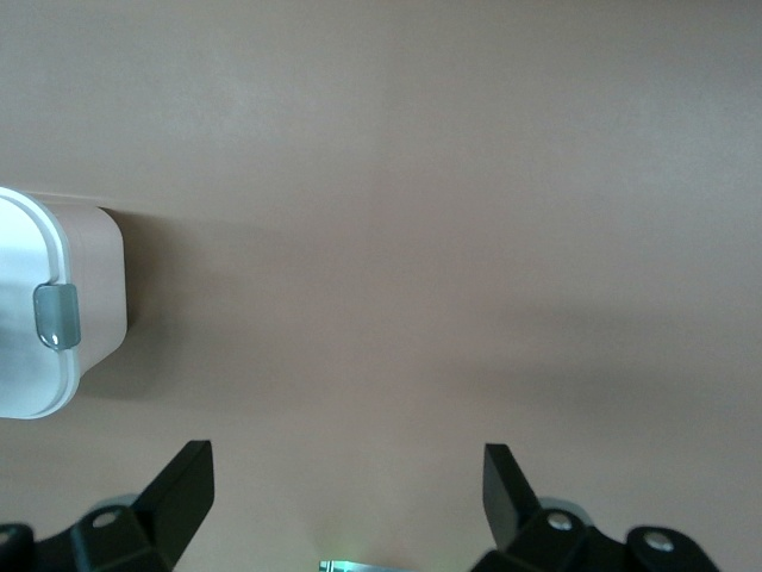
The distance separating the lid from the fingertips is 42.3 centimeters.
